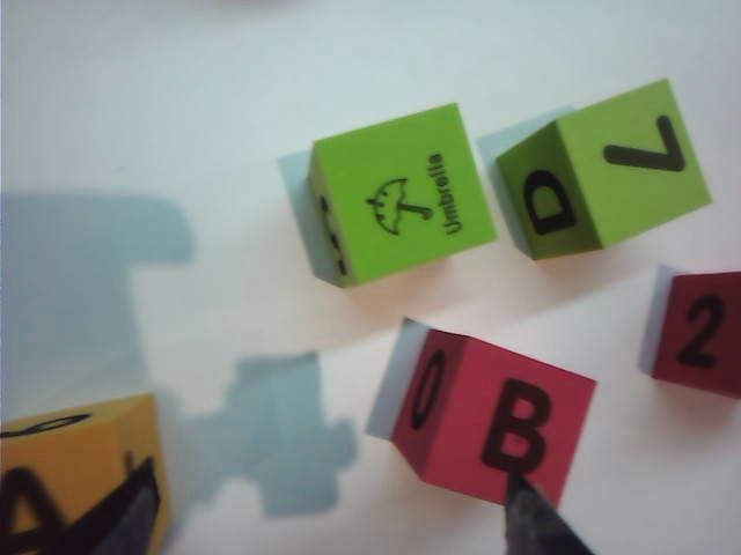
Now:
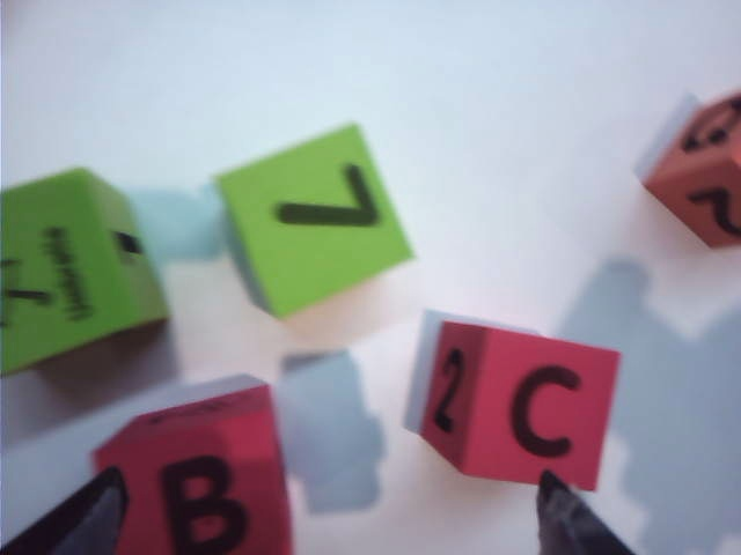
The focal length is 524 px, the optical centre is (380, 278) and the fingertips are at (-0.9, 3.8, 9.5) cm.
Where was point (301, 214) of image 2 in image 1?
[622, 155]
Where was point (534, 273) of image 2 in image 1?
out of view
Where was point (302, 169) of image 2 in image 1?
[624, 116]
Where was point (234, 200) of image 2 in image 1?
[569, 138]
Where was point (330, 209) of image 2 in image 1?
[645, 153]
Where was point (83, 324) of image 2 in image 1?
[455, 238]
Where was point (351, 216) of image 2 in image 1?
[661, 161]
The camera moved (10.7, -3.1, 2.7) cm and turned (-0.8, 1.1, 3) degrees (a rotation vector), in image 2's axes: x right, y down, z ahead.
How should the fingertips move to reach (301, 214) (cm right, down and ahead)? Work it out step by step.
Same point in image 1: (622, 155)
Lens distortion: small
With the camera's turn undone = (622, 155) rotated by (0.8, -1.1, -3) degrees = (604, 136)
Disparity in x = 604 - 301 = 303 px
Pixels from centre = 604 - 380 = 224 px
Depth = (focal length * move right - pixels from centre * move ahead) / disparity = (524 * 10.7 - 224 * 2.7) / 303 = (5606.8 - 604.8) / 303 = 5002 / 303 = 16.5 cm
Right of the camera = (x - centre x) * depth / focal length = (301 - 380) * 16.5 / 524 = -2.5 cm
Down from the camera = (y - centre y) * depth / focal length = (214 - 278) * 16.5 / 524 = -2.0 cm
Offset = (right, down, depth) - fingertips = (-2.5, -2.0, 16.5) - (-0.9, 3.8, 9.5) = (-1.6, -5.8, 7.0) cm
Between the fingers? no
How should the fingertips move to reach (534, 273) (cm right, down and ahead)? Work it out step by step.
Same point in image 1: out of view, so can't triangulate
Depth: about 23.6 cm
Right of the camera = (x - centre x) * depth / focal length = (534 - 380) * 23.6 / 524 = 6.9 cm
Down from the camera = (y - centre y) * depth / focal length = (273 - 278) * 23.6 / 524 = -0.2 cm
Offset = (right, down, depth) - fingertips = (6.9, -0.2, 23.6) - (-0.9, 3.8, 9.5) = (7.8, -4.0, 14.1) cm
Between the fingers? no
